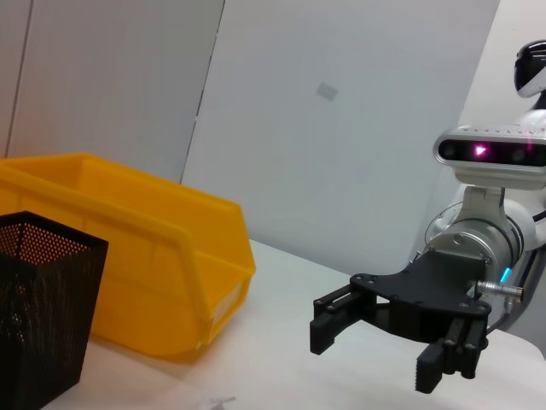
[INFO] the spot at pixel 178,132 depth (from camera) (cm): 82
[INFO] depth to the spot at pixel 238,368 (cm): 46
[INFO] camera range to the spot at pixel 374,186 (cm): 83
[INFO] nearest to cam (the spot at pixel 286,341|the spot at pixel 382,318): spot at pixel 382,318
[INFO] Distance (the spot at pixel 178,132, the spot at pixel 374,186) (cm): 32
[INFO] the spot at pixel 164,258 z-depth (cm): 41
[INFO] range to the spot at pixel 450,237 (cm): 42
